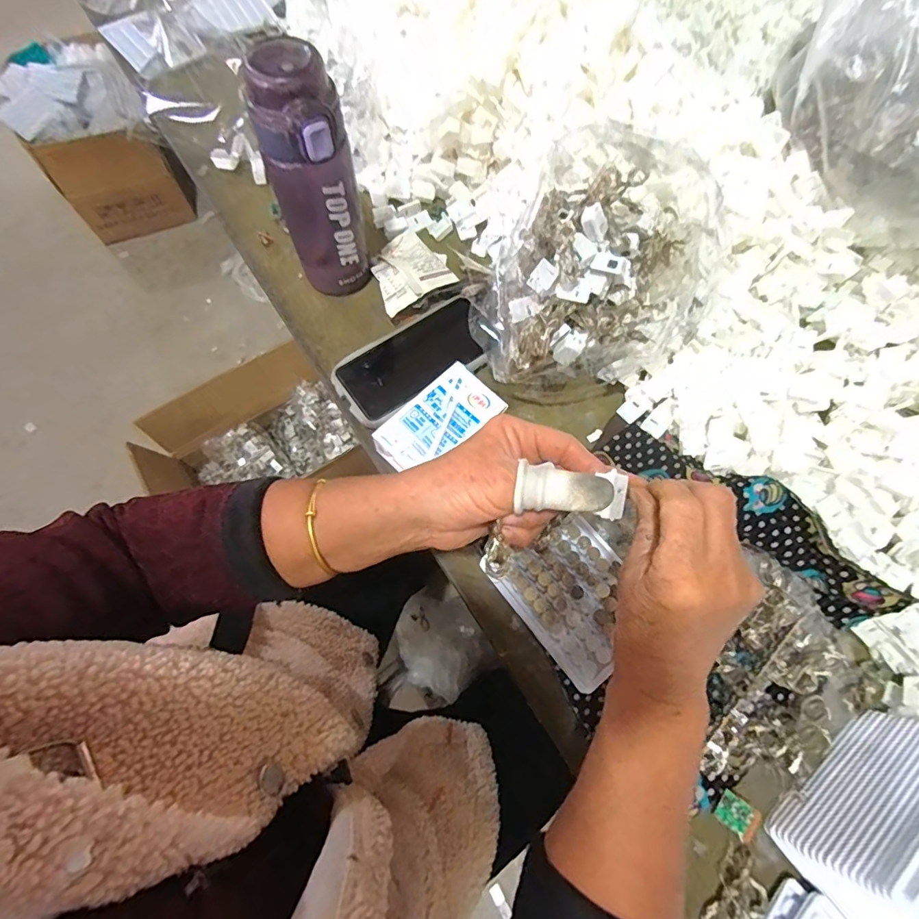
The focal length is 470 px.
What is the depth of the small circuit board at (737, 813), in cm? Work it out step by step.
Endpoints: (719, 801), (756, 831)
Physical size ≈ 3.6 cm
Apparent size = √((756 - 719)² + (831 - 801)²) = 48 px
Depth = focal length · physical size / apparent size = 470 · 3.6 / 48 = 35.2 cm
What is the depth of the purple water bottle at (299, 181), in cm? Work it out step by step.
Endpoints: (272, 37), (351, 294)
Physical size ≈ 23.8 cm
Apparent size = √((351 - 272)² + (294 - 37)²) = 269 px
Depth = focal length · physical size / apparent size = 470 · 23.8 / 269 = 41.6 cm
